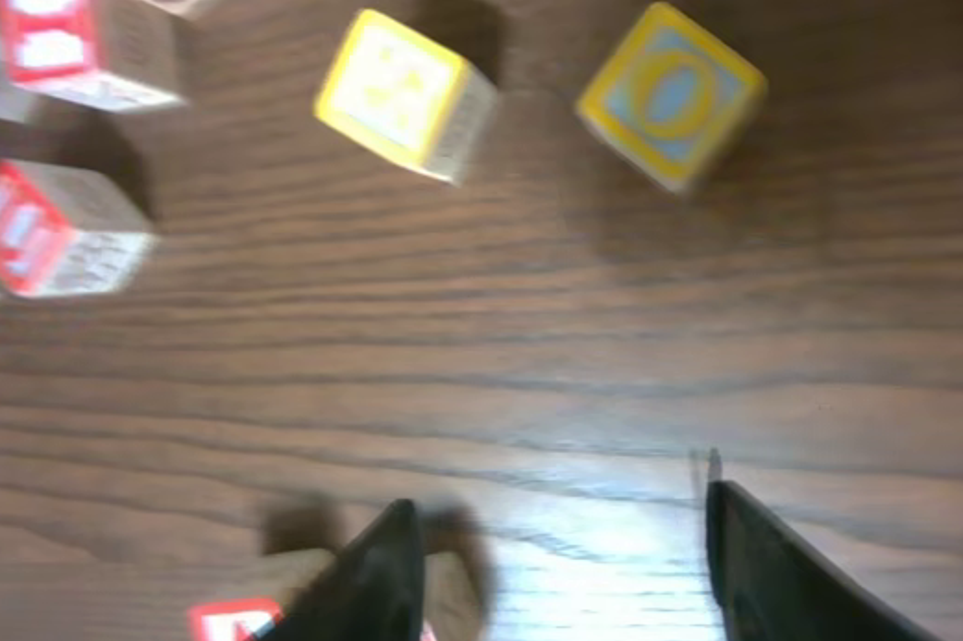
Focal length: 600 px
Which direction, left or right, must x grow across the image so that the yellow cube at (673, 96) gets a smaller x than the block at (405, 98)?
left

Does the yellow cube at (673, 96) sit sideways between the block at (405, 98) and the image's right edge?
yes

